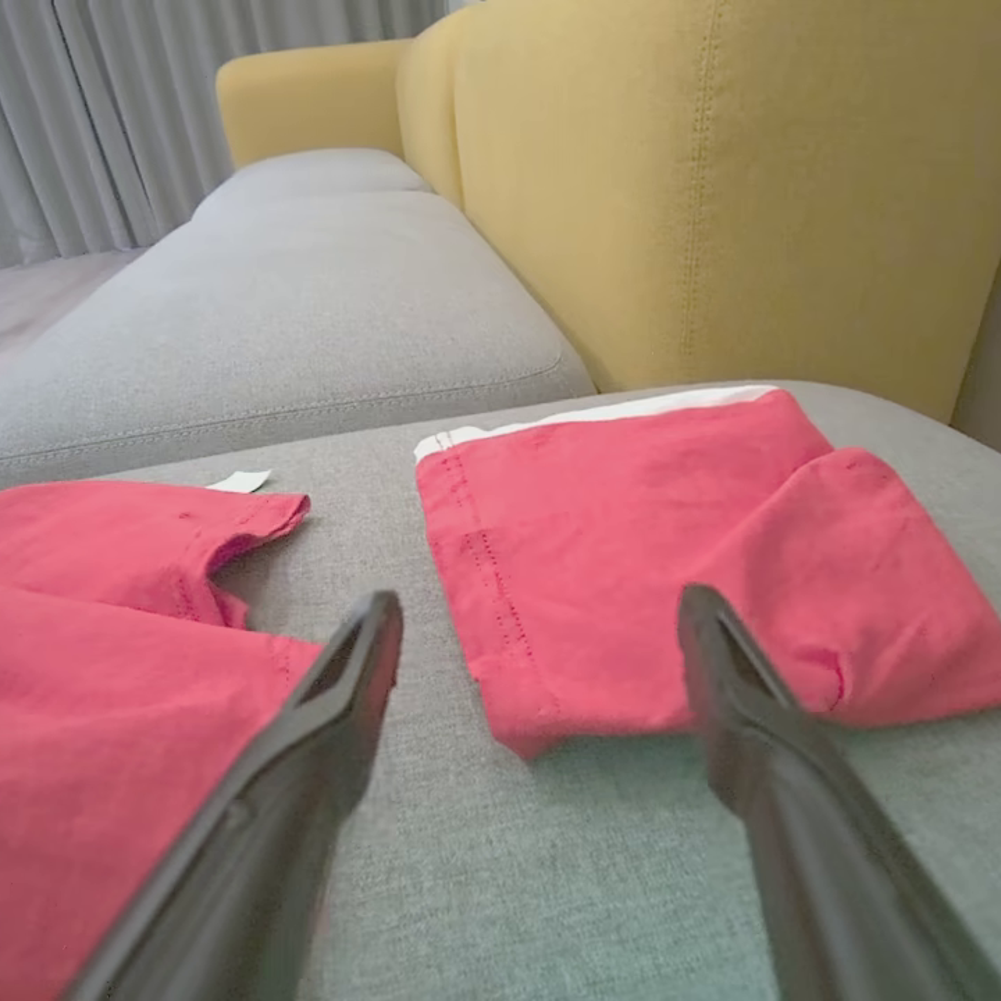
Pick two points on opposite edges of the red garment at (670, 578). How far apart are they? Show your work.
True size ≈ 15.4 cm
Endpoints: (452, 616), (939, 533)
Apparent size = sqrt((939 - 452)^2 + (616 - 533)^2) = 494 px
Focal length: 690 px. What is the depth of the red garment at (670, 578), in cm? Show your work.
Distance from the camera = focal length * true size / apparent size = 690 * 15.4 / 494 = 21.5 cm
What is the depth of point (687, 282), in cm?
53.1
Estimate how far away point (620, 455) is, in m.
0.247
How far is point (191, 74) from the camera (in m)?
2.838
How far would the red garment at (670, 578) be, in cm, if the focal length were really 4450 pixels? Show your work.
Distance from the camera = focal length * true size / apparent size = 4450 * 15.4 / 494 = 138.7 cm
